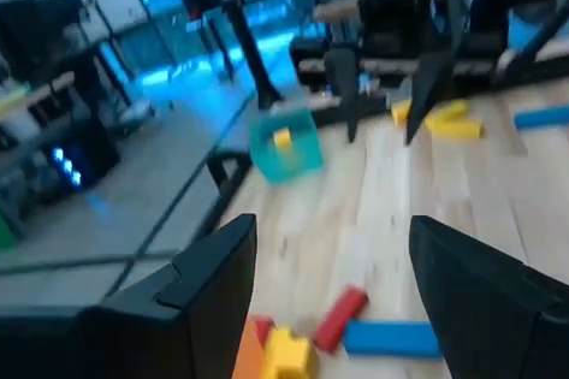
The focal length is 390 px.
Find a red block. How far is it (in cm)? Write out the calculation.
Location: (351, 302)
Edge pixels: (320, 348), (360, 289)
Apparent size = sqrt((360 - 320)^2 + (348 - 289)^2) = 71 px
Physical size ≈ 7.6 cm
Distance = focal length * physical size / apparent size = 390 * 7.6 / 71 = 41.7 cm
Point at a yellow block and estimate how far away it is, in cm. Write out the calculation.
Location: (467, 130)
Edge pixels: (431, 129), (482, 129)
Apparent size = 482 - 431 = 51 px
Physical size ≈ 8.3 cm
Distance = focal length * physical size / apparent size = 390 * 8.3 / 51 = 63.5 cm
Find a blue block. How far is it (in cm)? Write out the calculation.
Location: (395, 338)
Edge pixels: (392, 322), (392, 355)
Apparent size = 355 - 322 = 33 px
Physical size ≈ 3.0 cm
Distance = focal length * physical size / apparent size = 390 * 3.0 / 33 = 35.5 cm
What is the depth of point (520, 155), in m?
0.55
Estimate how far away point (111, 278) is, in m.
2.27
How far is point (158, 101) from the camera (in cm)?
487.8
